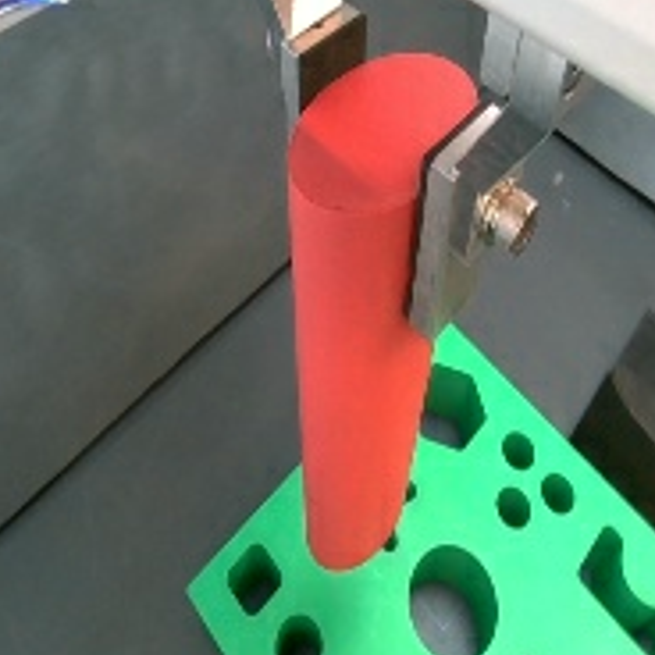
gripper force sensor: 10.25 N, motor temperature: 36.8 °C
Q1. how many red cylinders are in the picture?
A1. just one

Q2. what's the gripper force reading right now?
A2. 10.25 N

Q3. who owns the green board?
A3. can't tell from the photo

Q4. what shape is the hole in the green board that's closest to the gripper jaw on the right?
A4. it's a hexagon.

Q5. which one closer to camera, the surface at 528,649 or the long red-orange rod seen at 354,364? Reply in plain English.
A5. Going with the long red-orange rod seen at 354,364.

